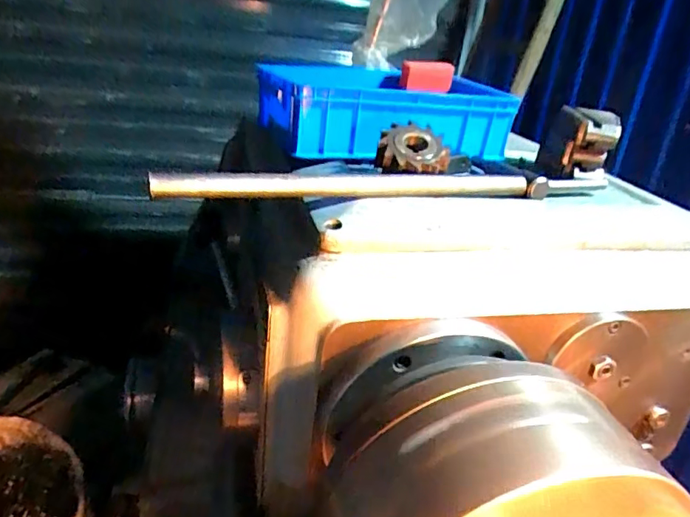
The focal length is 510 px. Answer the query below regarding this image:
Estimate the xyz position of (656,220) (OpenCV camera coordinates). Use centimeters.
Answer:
(31.6, -3.9, 51.5)

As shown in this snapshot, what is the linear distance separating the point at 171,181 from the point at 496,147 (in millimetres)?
399

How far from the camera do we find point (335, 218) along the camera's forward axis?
442 millimetres

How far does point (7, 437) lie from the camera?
93.4cm

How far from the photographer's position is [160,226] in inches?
65.90

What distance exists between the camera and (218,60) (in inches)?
56.45

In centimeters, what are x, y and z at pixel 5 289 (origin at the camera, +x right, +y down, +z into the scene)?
(-122.5, 11.1, 183.1)

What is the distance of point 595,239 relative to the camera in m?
0.483

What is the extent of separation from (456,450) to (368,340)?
0.139 meters

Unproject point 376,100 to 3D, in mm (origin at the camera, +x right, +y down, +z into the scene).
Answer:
(34, -172, 551)

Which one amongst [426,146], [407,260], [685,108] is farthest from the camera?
[685,108]

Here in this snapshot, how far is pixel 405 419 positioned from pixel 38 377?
125.8 cm

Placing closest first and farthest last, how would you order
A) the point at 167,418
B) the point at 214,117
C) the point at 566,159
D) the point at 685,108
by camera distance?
the point at 566,159 → the point at 167,418 → the point at 685,108 → the point at 214,117

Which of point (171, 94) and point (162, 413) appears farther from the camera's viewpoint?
point (171, 94)

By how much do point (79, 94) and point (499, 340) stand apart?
163.1cm

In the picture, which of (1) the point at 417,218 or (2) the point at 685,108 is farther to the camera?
(2) the point at 685,108

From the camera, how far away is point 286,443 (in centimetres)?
52.4

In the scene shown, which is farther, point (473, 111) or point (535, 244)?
point (473, 111)

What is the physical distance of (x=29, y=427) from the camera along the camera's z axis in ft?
3.069

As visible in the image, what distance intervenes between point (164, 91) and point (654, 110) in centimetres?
135.4

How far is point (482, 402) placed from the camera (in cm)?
32.2

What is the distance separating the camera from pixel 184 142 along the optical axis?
5.404 ft

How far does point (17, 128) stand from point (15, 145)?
6.1 centimetres
